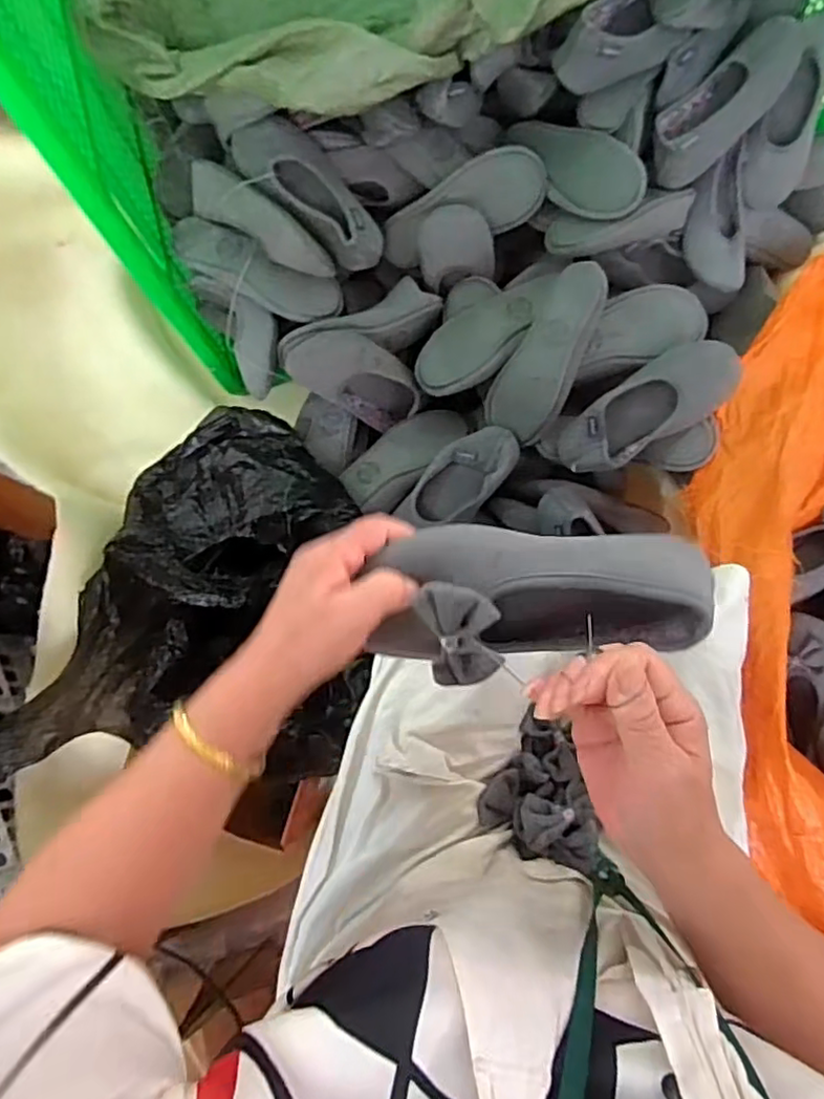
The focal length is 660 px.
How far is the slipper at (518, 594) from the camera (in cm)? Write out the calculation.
Opposite edges: (366, 568), (711, 568)
Physical span across the line of sight ≈ 22.3 cm
Apparent span = 711 - 366 = 345 px
Distance from the camera = focal length · physical span / apparent span = 660 · 22.3 / 345 = 42.7 cm
